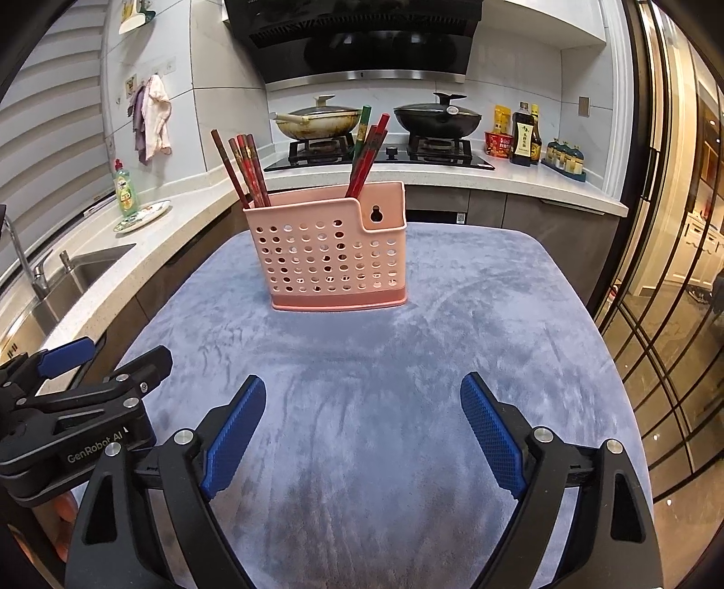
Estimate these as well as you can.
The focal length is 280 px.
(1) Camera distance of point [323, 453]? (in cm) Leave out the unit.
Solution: 22
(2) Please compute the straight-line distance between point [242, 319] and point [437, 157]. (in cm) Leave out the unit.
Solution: 82
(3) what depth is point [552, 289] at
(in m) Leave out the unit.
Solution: 0.37
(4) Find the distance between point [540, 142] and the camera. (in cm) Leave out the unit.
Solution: 88
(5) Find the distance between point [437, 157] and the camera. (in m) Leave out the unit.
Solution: 0.84
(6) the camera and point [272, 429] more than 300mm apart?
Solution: No.
